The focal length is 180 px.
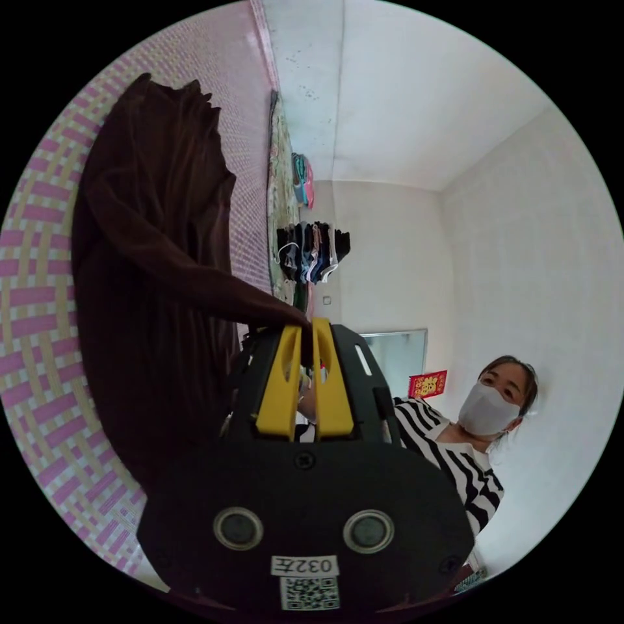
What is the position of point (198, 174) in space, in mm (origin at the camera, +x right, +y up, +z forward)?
(-269, 332, 291)

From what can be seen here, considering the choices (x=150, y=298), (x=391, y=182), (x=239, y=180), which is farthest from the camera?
(x=391, y=182)

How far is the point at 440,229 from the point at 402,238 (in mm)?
751

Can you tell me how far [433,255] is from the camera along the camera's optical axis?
2352 millimetres

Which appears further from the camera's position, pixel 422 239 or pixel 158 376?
pixel 422 239

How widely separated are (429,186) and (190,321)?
3318 millimetres

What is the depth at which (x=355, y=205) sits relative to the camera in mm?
2228

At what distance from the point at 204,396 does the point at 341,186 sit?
2809 millimetres

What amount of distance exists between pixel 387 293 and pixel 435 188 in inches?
75.64

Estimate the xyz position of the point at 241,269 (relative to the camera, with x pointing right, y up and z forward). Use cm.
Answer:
(-26.5, 17.7, 61.8)

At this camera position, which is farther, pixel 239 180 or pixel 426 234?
pixel 426 234

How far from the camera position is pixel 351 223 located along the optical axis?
7.475 ft

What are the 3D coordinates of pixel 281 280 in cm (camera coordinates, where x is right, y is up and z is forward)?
(-20.2, 22.8, 107.4)

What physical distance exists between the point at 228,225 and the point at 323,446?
56.4 cm

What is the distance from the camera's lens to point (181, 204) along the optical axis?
0.260m

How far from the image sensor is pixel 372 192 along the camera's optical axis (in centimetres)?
218.9

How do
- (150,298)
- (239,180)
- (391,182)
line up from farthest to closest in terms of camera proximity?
(391,182), (239,180), (150,298)

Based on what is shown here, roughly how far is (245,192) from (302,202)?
5.662 ft

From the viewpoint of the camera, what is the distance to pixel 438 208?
7.245 ft

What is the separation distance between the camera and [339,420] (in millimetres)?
65

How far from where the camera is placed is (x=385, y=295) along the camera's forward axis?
245.1cm

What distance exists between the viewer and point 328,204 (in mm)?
2228

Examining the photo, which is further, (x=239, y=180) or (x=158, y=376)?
(x=239, y=180)
